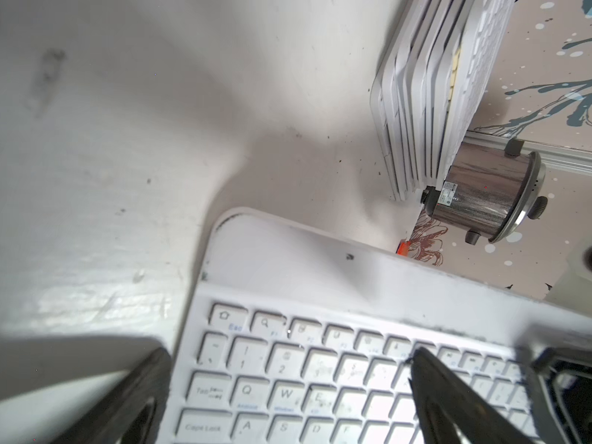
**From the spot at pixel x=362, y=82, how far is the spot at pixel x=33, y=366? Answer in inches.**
7.1

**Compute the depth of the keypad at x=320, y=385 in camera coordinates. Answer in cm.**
11.1

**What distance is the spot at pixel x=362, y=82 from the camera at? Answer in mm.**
152

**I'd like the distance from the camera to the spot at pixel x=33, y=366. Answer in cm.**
6.0

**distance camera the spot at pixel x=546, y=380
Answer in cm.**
15.0

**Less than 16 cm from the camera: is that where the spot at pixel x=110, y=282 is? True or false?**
true

